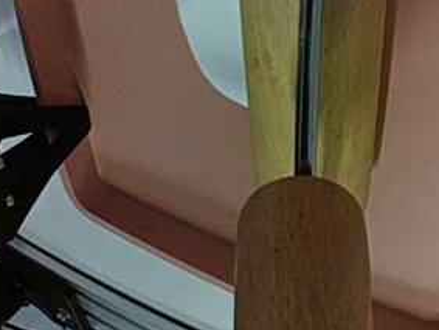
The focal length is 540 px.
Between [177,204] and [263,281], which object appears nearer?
[263,281]

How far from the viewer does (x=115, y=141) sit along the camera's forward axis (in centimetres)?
29.9

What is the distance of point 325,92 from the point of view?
5.57 inches

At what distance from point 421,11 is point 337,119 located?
5.3cm

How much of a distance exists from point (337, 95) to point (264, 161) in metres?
0.034

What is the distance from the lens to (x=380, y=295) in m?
0.253

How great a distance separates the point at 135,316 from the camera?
0.428m

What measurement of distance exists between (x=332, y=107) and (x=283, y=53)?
0.81 inches

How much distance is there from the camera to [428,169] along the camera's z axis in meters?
0.196

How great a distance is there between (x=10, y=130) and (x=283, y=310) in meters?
0.201

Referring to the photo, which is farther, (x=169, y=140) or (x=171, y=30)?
(x=169, y=140)

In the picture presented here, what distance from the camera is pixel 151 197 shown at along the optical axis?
0.310 metres

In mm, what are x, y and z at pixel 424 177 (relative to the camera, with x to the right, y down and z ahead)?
(80, 6, 200)

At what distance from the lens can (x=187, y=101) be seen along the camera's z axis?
9.82 inches

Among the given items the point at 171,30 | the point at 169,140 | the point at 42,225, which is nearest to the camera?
the point at 171,30

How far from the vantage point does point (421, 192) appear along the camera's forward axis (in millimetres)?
205

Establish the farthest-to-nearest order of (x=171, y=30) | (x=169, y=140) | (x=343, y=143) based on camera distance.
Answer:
(x=169, y=140)
(x=171, y=30)
(x=343, y=143)

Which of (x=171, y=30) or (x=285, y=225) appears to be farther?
(x=171, y=30)

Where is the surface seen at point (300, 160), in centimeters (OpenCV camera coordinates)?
(1.9, -0.1, 12.7)

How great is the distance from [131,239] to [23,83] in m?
0.126

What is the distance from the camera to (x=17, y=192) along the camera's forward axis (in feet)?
0.839

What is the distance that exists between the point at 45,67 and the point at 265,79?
166mm

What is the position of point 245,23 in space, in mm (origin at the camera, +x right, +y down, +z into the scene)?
(7, -39, 146)
